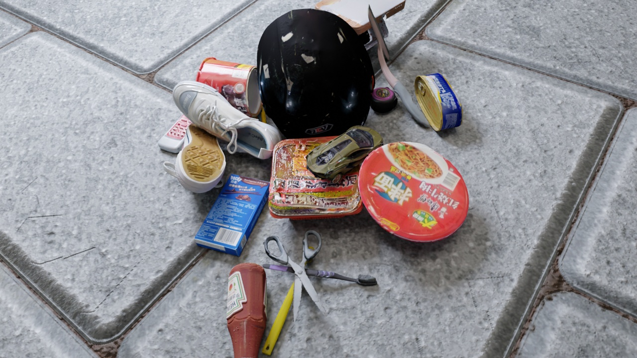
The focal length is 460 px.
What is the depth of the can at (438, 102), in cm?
95.8
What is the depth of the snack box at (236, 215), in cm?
84.2
